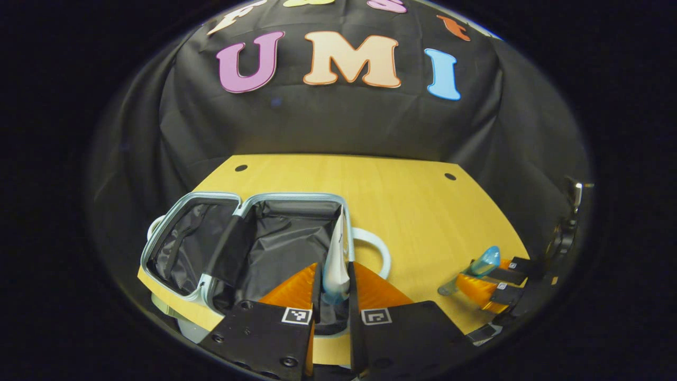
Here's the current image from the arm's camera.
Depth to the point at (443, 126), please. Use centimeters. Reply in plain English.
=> Close to 56.4 cm.
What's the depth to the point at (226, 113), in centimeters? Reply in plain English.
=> 50.9 cm from the camera.
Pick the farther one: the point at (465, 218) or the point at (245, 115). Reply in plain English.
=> It's the point at (245, 115).
